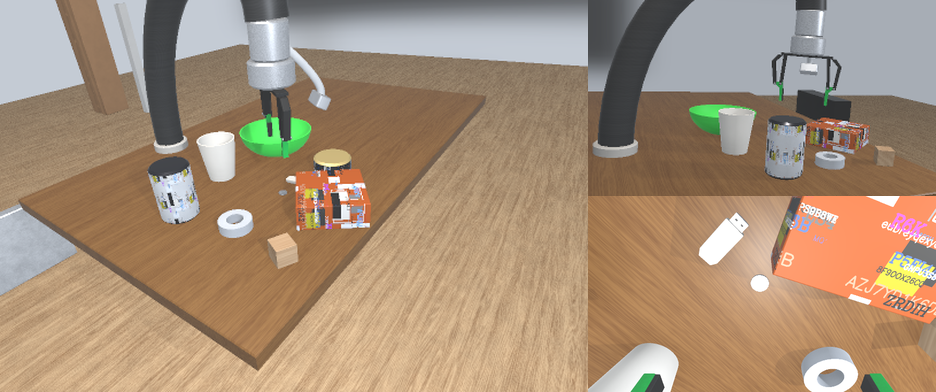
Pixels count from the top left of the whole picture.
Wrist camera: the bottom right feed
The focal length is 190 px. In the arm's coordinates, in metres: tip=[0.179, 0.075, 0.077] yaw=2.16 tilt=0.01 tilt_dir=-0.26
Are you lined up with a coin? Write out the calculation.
Coin: pixel (760, 282)
Spot straight below the gripper: (763, 286)
Error right in the image ≈ -0.003 m
Error up in the image ≈ 0.004 m
Image right, in the arm's axes = (cos(yaw), sin(yaw)) = (cos(2.16), sin(2.16)) = (-0.556, 0.831)
Image up, in the arm's axes = (-sin(yaw), cos(yaw)) = (-0.831, -0.556)
Move = error right * image right + error up * image up = -0.003 * (-0.556, 0.831) + 0.004 * (-0.831, -0.556) = (-0.002, -0.005) m
New position = tip + move = (0.179, 0.075) + (-0.002, -0.005) = (0.177, 0.070) m
Distance to move = sqrt((-0.002)^2 + (-0.005)^2) = 0.005 m
Lined up (within 0.02 m)? 0.005 < 0.02, so yes
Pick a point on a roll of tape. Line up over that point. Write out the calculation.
Roll of tape: pixel (825, 362)
Spot straight below the gripper: (763, 286)
Error right in the image ≈ 0.070 m
Error up in the image ≈ -0.085 m
Image right, in the arm's axes = (cos(yaw), sin(yaw)) = (cos(2.16), sin(2.16)) = (-0.556, 0.831)
Image up, in the arm's axes = (-sin(yaw), cos(yaw)) = (-0.831, -0.556)
Move = error right * image right + error up * image up = 0.070 * (-0.556, 0.831) + (-0.085) * (-0.831, -0.556) = (0.032, 0.105) m
New position = tip + move = (0.179, 0.075) + (0.032, 0.105) = (0.211, 0.180) m
Distance to move = sqrt(0.032^2 + 0.105^2) = 0.110 m
Lined up to begin with (within 0.02 m)? 0.110 >= 0.02, so no
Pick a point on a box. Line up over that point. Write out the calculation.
Box: pixel (863, 250)
Spot straight below the gripper: (763, 286)
Error right in the image ≈ 0.065 m
Error up in the image ≈ 0.049 m
Image right, in the arm's axes = (cos(yaw), sin(yaw)) = (cos(2.16), sin(2.16)) = (-0.556, 0.831)
Image up, in the arm's axes = (-sin(yaw), cos(yaw)) = (-0.831, -0.556)
Move = error right * image right + error up * image up = 0.065 * (-0.556, 0.831) + 0.049 * (-0.831, -0.556) = (-0.077, 0.027) m
New position = tip + move = (0.179, 0.075) + (-0.077, 0.027) = (0.102, 0.102) m
Distance to move = sqrt((-0.077)^2 + 0.027^2) = 0.082 m
Lined up to begin with (within 0.02 m)? 0.082 >= 0.02, so no
